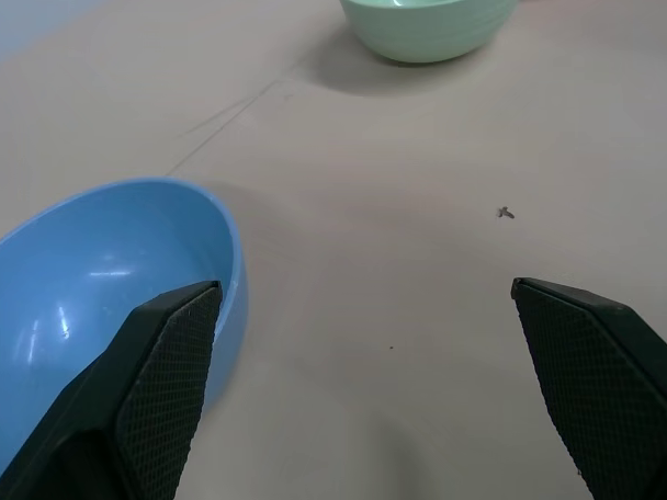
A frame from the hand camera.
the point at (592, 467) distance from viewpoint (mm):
73
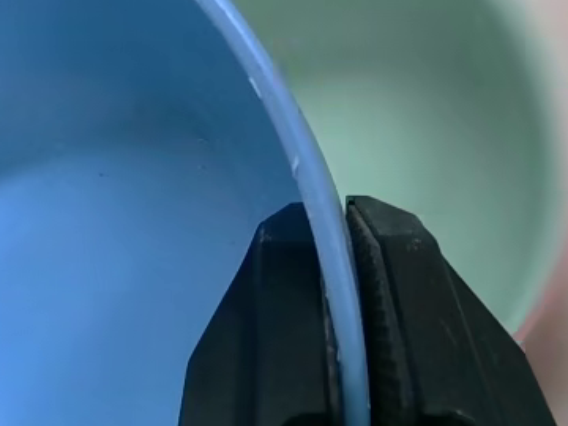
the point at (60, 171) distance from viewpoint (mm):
126
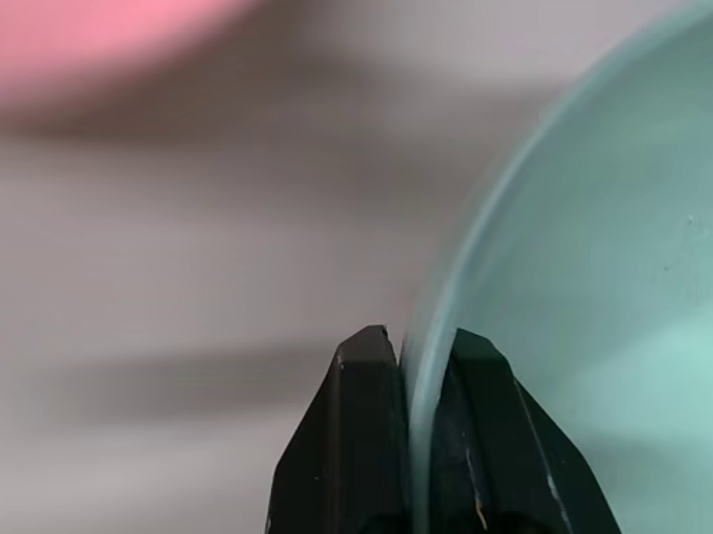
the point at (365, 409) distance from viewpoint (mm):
66
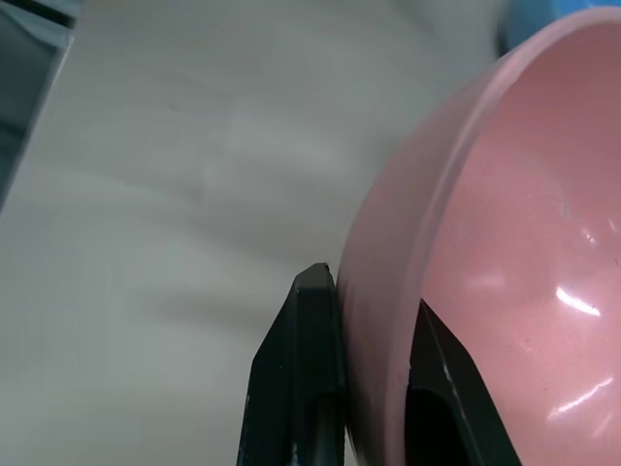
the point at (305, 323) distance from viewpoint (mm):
67
